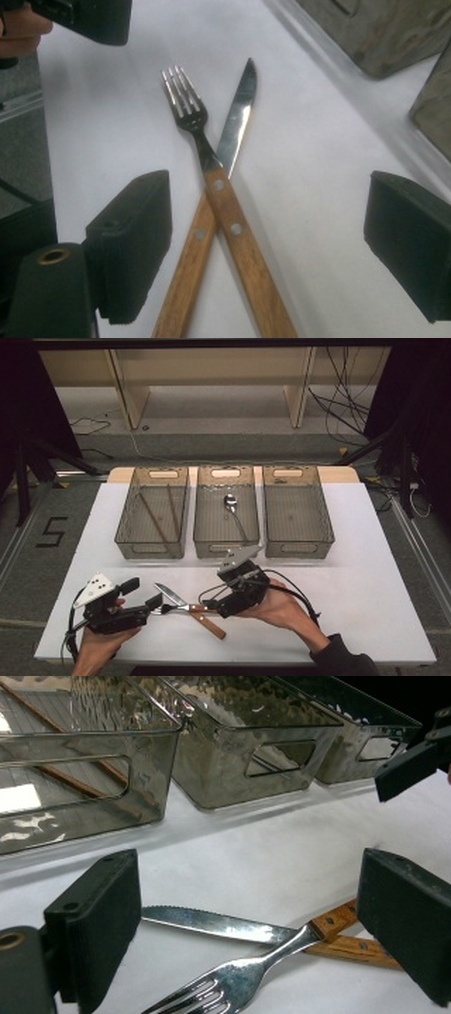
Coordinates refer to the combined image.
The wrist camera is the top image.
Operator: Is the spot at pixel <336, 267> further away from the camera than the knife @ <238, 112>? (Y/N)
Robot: N
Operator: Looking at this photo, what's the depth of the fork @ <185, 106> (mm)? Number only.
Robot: 231
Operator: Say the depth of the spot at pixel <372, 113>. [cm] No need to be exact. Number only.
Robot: 21
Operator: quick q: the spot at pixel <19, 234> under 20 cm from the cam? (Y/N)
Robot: N
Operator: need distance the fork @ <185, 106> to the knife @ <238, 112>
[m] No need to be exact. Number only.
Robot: 0.04
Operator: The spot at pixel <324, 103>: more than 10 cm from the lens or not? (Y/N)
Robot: Y
